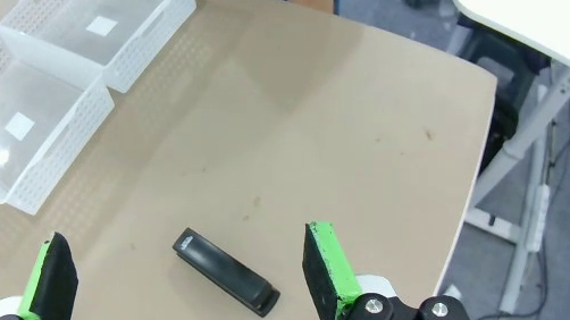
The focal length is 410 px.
The stapler is approximately 1.3 inches in width.
Lengthwise, the stapler comes in at around 4.6 inches.
The camera is separated from the stapler by 15.3 inches.
